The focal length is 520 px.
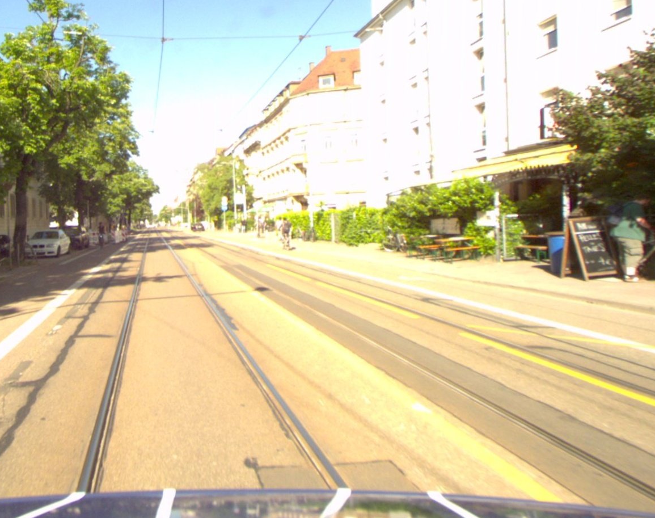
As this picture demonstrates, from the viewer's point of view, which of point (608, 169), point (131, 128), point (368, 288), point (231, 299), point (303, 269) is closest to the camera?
point (231, 299)

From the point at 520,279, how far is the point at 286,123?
52.1m

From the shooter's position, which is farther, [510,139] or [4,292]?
[510,139]

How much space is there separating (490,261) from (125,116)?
1083 inches

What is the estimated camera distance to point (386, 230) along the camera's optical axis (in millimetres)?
25308

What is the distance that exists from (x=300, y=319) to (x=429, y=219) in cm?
1346

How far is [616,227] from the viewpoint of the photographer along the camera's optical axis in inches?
519

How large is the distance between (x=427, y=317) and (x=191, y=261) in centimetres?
1308

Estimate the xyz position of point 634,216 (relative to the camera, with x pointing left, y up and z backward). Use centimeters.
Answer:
(-588, 93, -1305)

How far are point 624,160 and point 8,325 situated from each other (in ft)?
46.6

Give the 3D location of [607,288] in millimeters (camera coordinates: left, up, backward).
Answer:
(-5451, -560, -13231)

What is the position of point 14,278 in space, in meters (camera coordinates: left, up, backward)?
(9.70, -0.70, -14.15)

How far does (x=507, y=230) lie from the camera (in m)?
18.0

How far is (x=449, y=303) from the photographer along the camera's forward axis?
1109 cm

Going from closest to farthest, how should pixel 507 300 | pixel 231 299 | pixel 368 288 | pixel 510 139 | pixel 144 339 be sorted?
pixel 144 339 < pixel 231 299 < pixel 507 300 < pixel 368 288 < pixel 510 139

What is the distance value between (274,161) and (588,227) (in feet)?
196

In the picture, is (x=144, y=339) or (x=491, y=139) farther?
(x=491, y=139)

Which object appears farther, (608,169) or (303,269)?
(303,269)

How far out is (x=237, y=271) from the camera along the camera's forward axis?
16449mm

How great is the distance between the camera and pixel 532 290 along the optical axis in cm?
1338

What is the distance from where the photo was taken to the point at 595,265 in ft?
44.7

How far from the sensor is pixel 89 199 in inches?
1595

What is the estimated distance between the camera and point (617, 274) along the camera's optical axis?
44.8ft
